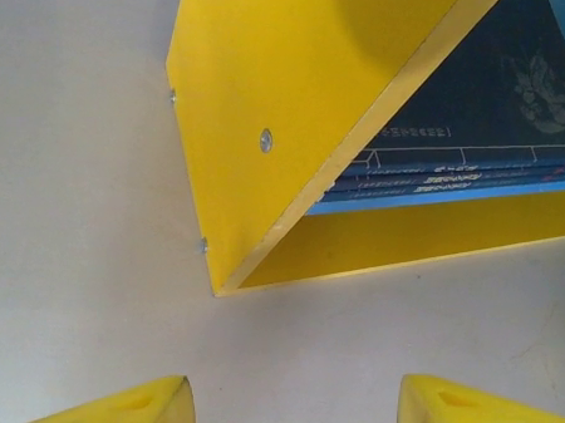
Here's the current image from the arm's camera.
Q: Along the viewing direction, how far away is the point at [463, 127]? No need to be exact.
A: Depth: 9 inches.
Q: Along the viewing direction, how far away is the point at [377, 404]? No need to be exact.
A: Depth: 14 inches.
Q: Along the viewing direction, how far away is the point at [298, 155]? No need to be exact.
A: Depth: 8 inches.
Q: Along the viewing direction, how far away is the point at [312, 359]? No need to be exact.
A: Depth: 13 inches.
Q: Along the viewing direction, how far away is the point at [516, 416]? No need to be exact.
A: Depth: 3 inches.
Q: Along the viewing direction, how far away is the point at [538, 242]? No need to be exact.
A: Depth: 19 inches.
